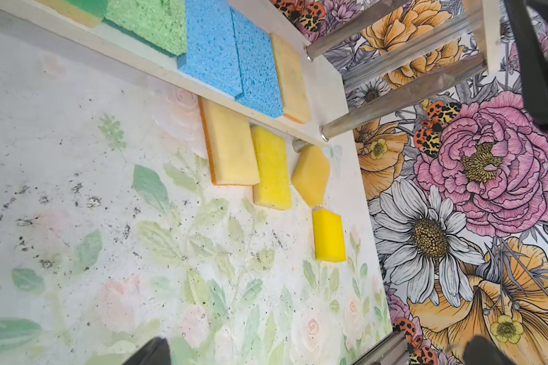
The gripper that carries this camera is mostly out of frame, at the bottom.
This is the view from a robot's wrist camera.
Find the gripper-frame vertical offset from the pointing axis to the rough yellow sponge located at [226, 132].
Down by 0.036 m.
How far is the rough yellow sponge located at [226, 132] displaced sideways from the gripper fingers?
Left by 0.117 m.
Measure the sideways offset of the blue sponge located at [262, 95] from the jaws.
Left by 0.067 m.
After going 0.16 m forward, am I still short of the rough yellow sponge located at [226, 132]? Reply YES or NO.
YES.
